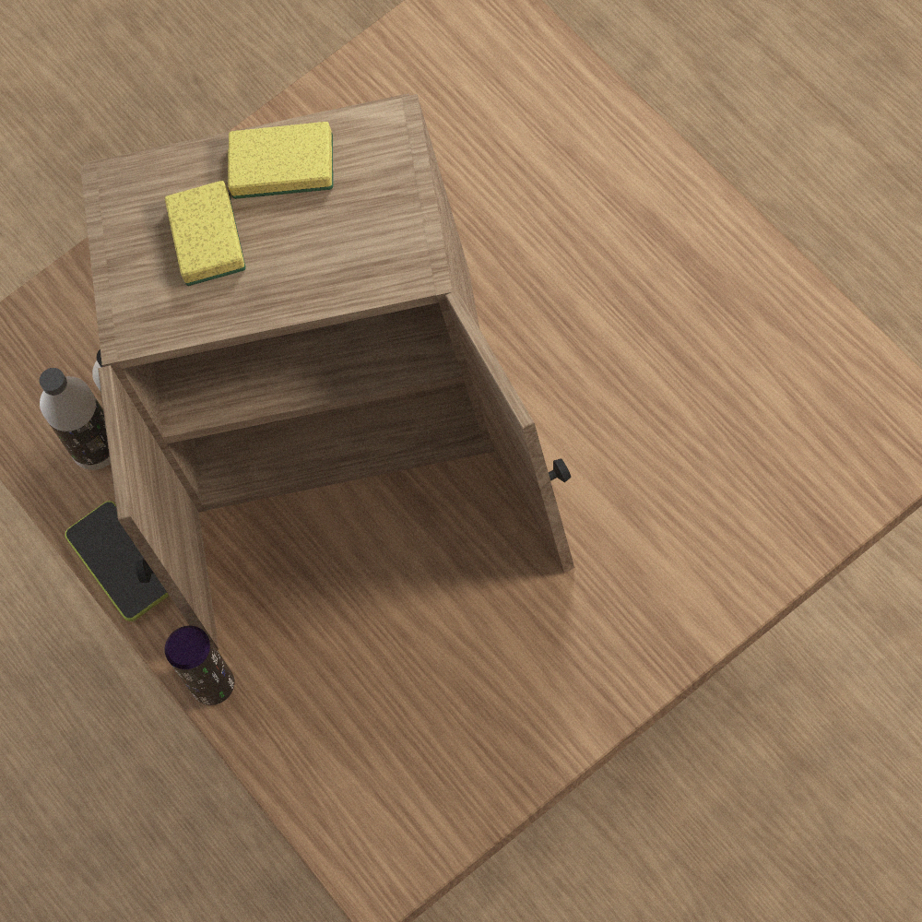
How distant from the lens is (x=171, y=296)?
2806 millimetres

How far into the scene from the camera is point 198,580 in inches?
119.60

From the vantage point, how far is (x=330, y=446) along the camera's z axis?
314.5 centimetres

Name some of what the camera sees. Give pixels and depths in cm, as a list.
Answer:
- sponge (205,233): 280.2 cm
- phone (114,561): 313.3 cm

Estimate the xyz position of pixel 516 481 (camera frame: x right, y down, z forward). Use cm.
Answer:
(6.6, 2.4, 304.6)

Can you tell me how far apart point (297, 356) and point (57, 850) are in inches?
51.96

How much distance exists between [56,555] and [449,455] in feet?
4.154

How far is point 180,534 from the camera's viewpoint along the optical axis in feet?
9.785

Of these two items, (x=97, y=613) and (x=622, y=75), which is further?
(x=622, y=75)

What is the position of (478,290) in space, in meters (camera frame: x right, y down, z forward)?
(0.021, -0.212, 3.223)

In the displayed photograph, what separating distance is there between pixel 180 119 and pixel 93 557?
1547mm

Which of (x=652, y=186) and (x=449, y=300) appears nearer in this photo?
(x=449, y=300)

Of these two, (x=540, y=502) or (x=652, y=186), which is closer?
(x=540, y=502)

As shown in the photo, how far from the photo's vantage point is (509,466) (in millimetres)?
3042

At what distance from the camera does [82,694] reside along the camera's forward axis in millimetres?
4095

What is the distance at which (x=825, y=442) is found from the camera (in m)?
3.073

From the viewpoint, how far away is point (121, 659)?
4110 mm
